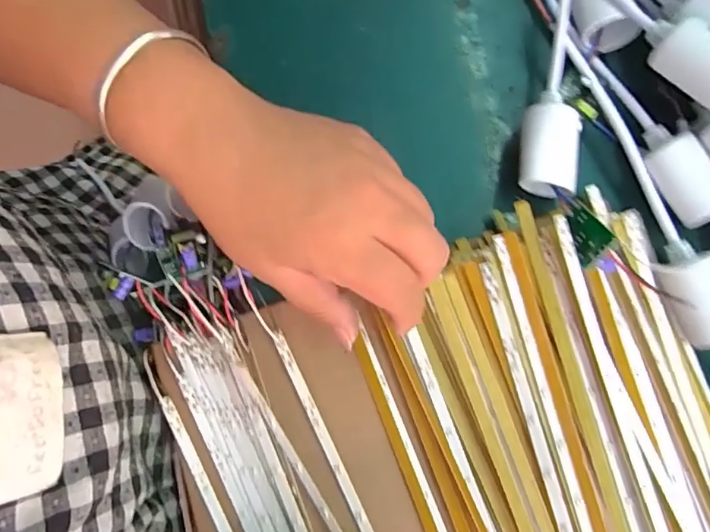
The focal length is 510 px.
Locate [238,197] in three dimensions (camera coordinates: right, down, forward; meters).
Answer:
(-0.047, -0.028, 0.208)

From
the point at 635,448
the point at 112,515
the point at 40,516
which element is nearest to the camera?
the point at 40,516

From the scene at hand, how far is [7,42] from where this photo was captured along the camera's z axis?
23.1cm

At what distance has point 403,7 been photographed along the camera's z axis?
31.3cm

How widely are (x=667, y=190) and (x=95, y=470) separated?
0.305 meters

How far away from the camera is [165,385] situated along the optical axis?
10.54 inches

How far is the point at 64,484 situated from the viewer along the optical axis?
0.637 ft

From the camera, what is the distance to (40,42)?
0.227 metres

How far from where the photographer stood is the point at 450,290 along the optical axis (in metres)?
0.261

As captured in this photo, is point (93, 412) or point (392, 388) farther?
point (392, 388)

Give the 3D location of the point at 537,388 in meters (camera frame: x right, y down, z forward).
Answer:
(0.087, 0.059, 0.246)

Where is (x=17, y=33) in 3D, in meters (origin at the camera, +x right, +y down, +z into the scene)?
(-0.150, -0.104, 0.227)

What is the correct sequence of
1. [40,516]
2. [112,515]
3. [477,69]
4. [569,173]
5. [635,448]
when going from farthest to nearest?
[477,69], [569,173], [635,448], [112,515], [40,516]

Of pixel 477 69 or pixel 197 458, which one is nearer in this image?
pixel 197 458

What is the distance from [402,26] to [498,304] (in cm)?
17.8

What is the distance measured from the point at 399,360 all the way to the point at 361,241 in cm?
8.9

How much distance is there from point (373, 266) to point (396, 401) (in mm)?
96

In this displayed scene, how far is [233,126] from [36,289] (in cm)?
10.3

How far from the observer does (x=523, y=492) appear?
24.7 centimetres

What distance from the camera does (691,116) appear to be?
289mm

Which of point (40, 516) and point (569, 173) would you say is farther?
point (569, 173)

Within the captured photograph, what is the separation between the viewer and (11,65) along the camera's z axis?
0.238 meters

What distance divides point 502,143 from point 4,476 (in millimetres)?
281
